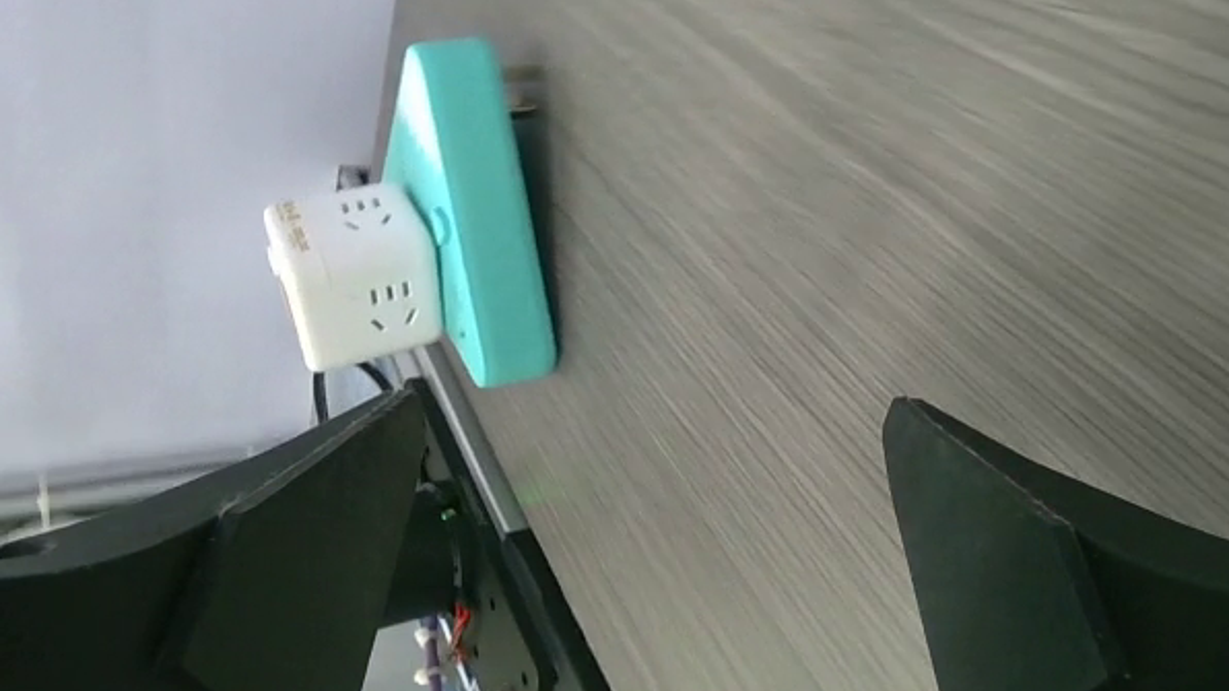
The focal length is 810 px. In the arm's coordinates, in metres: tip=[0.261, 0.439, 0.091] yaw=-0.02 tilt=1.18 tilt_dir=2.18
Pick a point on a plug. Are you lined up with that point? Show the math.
Plug: at (351, 254)
Where the gripper would land if it went straight down: (895, 393)
Offset right in the picture ≈ -0.205 m
Offset up in the picture ≈ 0.038 m
Picture right, in the arm's axes = (cos(yaw), sin(yaw)) = (cos(-0.02), sin(-0.02)) = (1.000, -0.020)
Picture up, in the arm's axes = (-sin(yaw), cos(yaw)) = (0.020, 1.000)
Move = offset right × picture right + offset up × picture up = -0.205 × (1.000, -0.020) + 0.038 × (0.020, 1.000) = (-0.204, 0.042) m
Target = tip + move = (0.261, 0.439) + (-0.204, 0.042) = (0.057, 0.481) m
Distance to move = √((-0.204)² + 0.042²) = 0.208 m
Lined up (within 0.02 m)? 0.208 ≥ 0.02, so no
